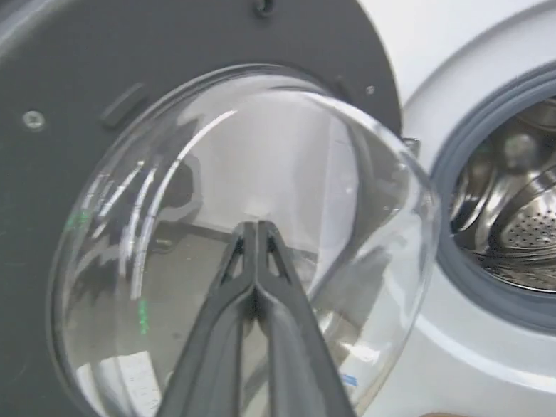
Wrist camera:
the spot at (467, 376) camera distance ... 50.5 cm.
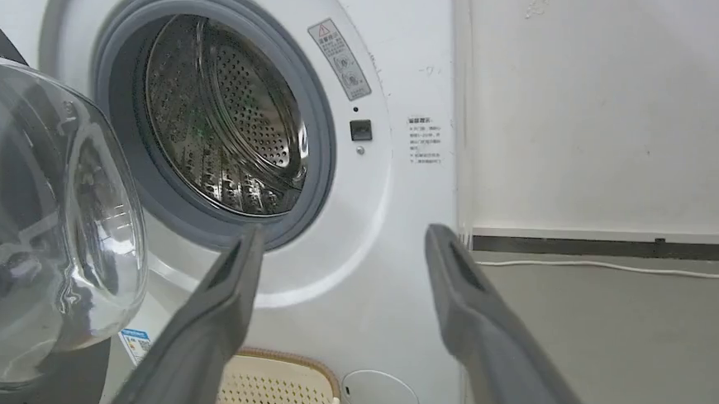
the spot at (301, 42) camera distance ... 41.0 cm.
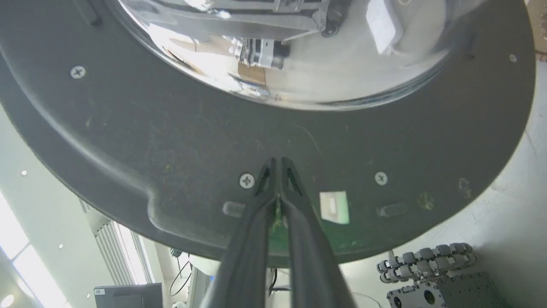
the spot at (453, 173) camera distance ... 14.7 cm.
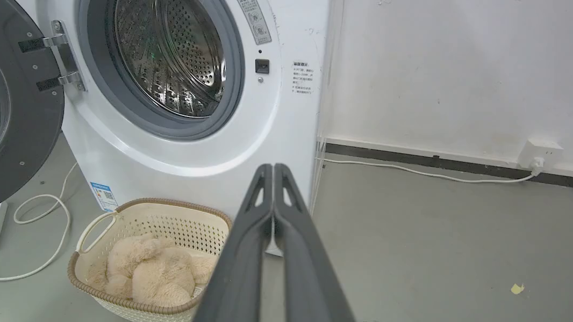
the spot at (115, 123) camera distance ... 56.5 cm.
